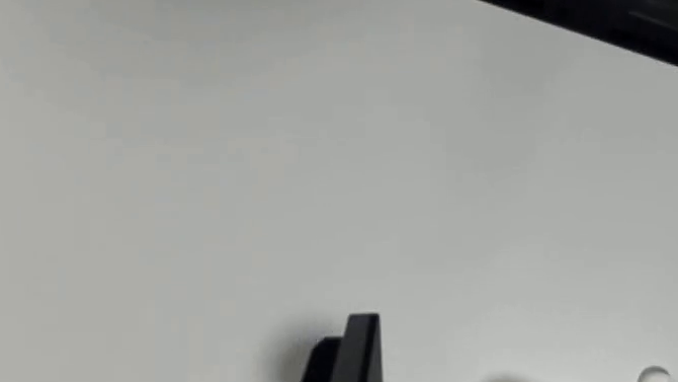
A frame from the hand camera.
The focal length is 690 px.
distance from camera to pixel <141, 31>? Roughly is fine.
0.58 m
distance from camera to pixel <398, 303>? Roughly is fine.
0.55 m
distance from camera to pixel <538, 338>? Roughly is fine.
0.53 m
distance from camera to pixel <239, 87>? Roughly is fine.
0.57 m
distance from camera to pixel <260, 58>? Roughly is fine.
0.57 m
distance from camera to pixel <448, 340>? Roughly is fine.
0.54 m
